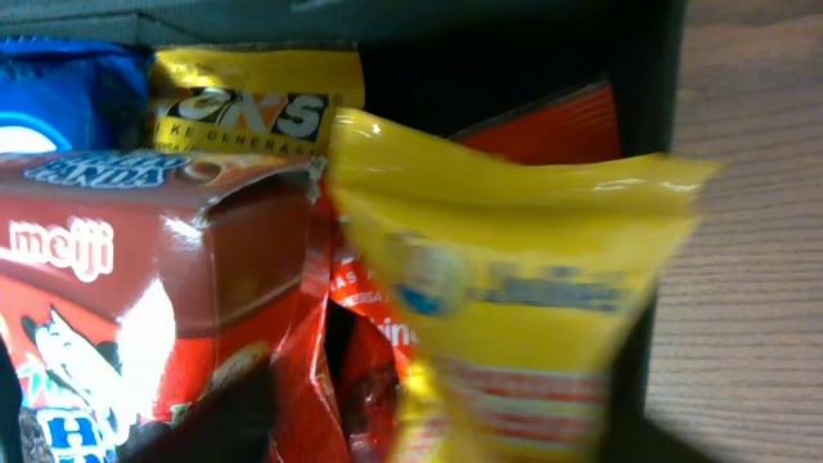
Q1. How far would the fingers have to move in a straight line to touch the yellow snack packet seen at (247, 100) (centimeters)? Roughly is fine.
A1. Approximately 10 centimeters.

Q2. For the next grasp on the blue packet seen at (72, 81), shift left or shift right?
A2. Left, that's it.

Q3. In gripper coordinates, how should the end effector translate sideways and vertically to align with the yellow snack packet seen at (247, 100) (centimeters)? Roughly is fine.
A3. You'd move 5 centimeters left and 5 centimeters up.

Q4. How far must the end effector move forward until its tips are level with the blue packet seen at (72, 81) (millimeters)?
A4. About 51 millimeters along the axis.

